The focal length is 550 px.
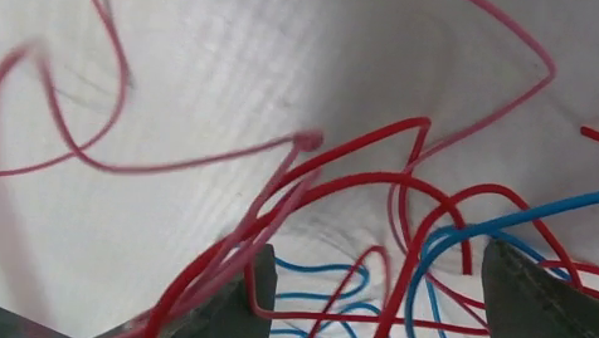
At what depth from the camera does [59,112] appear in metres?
0.157

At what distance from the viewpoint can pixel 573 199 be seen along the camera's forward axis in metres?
0.117

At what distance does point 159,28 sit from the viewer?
4.86 inches

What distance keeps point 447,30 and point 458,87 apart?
1.3 cm

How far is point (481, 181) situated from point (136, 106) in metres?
0.088

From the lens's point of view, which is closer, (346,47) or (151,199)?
(346,47)

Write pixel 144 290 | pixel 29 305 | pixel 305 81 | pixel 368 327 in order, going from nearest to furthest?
pixel 305 81 < pixel 368 327 < pixel 144 290 < pixel 29 305

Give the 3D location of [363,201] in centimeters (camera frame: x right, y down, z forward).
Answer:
(1.7, 0.9, 14.5)

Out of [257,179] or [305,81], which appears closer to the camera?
[305,81]

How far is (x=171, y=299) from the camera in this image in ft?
0.343

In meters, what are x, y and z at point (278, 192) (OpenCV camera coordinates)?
(-0.005, 0.007, 0.152)

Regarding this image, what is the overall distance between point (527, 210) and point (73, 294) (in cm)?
20.8

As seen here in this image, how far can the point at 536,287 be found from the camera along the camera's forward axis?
9.8cm

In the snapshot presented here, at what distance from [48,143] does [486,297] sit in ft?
0.434

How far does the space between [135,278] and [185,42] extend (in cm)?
12.8

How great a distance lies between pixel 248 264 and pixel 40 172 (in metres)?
0.094

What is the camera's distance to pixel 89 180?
0.587ft

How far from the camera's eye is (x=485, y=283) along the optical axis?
13.8 centimetres

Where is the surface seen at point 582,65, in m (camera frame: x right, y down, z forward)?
(0.052, -0.019, 0.095)

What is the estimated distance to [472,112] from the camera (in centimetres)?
11.1

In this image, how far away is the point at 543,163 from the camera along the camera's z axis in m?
0.114

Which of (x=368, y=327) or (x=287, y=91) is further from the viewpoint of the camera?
(x=368, y=327)

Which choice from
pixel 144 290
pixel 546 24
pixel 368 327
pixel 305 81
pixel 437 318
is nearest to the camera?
pixel 546 24
